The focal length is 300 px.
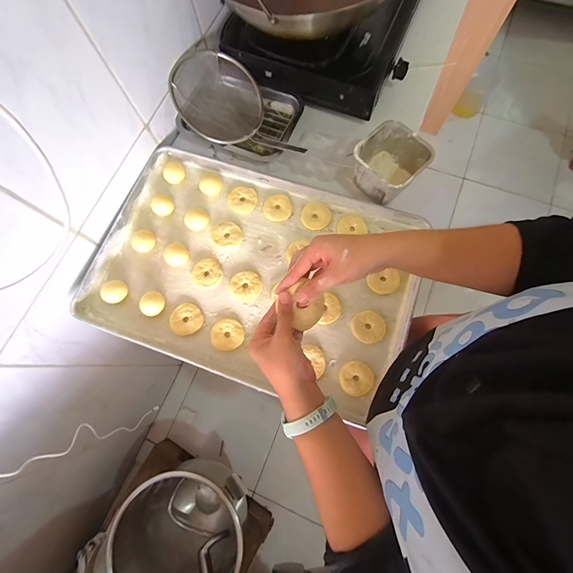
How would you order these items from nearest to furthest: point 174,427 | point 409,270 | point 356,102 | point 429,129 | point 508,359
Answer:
point 508,359 → point 409,270 → point 356,102 → point 174,427 → point 429,129

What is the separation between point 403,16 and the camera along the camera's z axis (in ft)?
2.315

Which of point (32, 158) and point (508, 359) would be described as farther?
point (32, 158)

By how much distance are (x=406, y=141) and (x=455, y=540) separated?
61.2 centimetres

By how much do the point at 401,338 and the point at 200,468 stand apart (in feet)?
2.255

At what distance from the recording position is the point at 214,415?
1.196 metres

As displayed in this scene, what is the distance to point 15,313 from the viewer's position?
1.575 feet

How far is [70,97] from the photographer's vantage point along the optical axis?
1.456 feet

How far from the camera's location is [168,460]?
1011 mm

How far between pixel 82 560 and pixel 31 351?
620 millimetres

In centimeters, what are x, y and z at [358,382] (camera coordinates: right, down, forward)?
(12.5, 16.6, 51.3)

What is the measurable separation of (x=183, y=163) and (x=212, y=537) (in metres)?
1.012

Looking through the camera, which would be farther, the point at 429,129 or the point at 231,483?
the point at 429,129

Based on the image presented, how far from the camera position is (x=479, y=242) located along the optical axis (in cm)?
32.3

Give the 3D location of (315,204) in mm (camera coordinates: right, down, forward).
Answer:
(60, -168, 608)

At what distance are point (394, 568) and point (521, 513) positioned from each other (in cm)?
15.1

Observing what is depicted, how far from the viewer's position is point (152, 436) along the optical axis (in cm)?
116.1

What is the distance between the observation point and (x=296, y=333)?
1.285 feet

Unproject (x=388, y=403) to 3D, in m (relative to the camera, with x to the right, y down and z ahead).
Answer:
(0.119, 0.136, 0.344)

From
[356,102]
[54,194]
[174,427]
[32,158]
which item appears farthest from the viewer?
[174,427]

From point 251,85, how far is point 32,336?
67.7 centimetres

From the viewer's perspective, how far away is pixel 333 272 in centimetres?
33.5

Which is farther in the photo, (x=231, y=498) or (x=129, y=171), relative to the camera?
(x=231, y=498)
